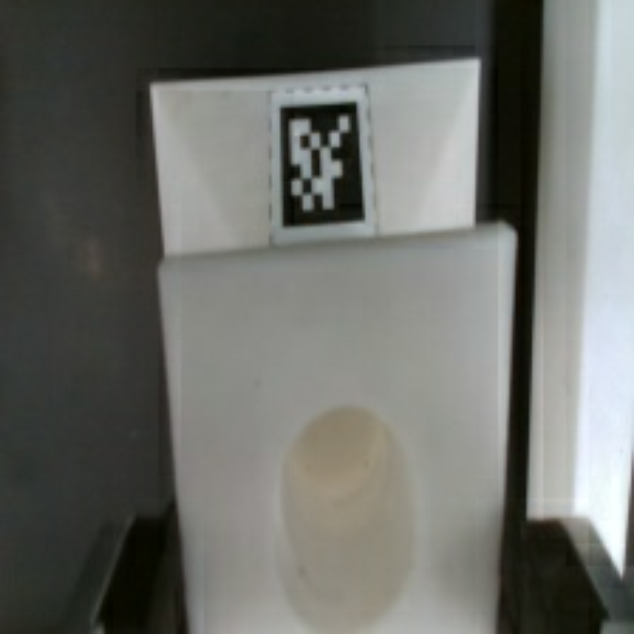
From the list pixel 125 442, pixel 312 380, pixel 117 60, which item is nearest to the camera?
pixel 312 380

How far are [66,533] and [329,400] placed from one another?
0.488ft

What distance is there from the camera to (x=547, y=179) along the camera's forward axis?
15.7 cm

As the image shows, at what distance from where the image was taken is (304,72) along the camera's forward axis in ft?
0.507

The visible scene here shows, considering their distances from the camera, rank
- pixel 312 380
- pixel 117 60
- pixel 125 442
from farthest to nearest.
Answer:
pixel 125 442 → pixel 117 60 → pixel 312 380

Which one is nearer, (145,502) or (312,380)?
(312,380)

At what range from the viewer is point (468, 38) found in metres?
0.156

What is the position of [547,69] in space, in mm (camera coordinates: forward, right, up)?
(154, 78, 47)

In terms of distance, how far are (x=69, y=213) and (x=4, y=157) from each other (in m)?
0.023

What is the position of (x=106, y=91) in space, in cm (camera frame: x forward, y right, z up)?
(15.2, -7.3, 4.2)

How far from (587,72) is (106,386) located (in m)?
0.174

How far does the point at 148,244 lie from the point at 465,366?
123 mm

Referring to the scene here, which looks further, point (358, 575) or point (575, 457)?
point (575, 457)

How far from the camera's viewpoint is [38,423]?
16.9cm

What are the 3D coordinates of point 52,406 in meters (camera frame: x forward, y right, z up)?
(0.168, -0.101, -0.020)

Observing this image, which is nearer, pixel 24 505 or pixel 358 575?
pixel 358 575

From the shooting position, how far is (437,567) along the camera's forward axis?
8.2 cm

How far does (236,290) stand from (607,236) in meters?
0.122

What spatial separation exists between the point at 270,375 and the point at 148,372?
110mm

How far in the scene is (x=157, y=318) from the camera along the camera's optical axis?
0.543 feet

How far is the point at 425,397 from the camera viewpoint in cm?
7.6

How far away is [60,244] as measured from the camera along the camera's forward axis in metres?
0.159

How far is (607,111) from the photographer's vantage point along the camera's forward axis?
13.3 cm
